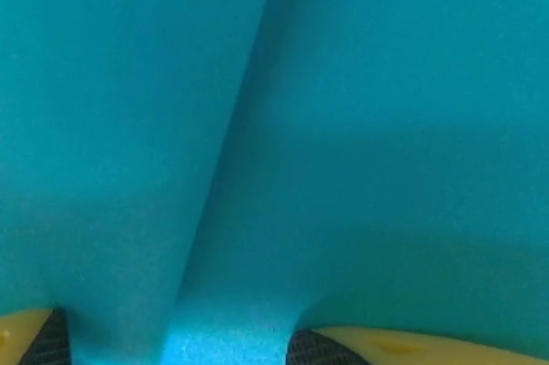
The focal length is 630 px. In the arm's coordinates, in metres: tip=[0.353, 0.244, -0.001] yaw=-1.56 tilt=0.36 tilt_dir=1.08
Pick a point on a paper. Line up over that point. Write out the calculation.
Paper: pixel (312, 35)
Where the gripper would land: (196, 337)
Offset right in the image ≈ 0.016 m
Offset up in the image ≈ 0.047 m
Image right, in the arm's axes = (cos(yaw), sin(yaw)) = (cos(-1.56), sin(-1.56)) = (0.011, -1.000)
Image up, in the arm's axes = (-sin(yaw), cos(yaw)) = (1.000, 0.011)
Move = offset right × image right + offset up × image up = 0.016 × (0.011, -1.000) + 0.047 × (1.000, 0.011) = (0.047, -0.015) m
New position = tip + move = (0.353, 0.244) + (0.047, -0.015) = (0.400, 0.229) m
Distance to move = √(0.047² + (-0.015)²) = 0.049 m
Lined up to begin with (within 0.02 m)? 0.049 ≥ 0.02, so no
